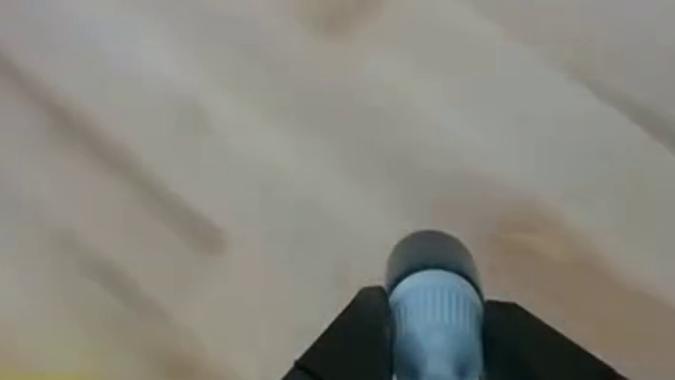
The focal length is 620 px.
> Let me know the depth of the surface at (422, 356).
Roughly 9.3cm
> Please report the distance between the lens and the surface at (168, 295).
Roughly 26.2cm
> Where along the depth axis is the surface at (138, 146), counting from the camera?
Roughly 26.5cm
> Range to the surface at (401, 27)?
Roughly 23.6cm
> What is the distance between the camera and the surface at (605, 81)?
Roughly 21.7cm
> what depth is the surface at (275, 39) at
Roughly 24.9cm
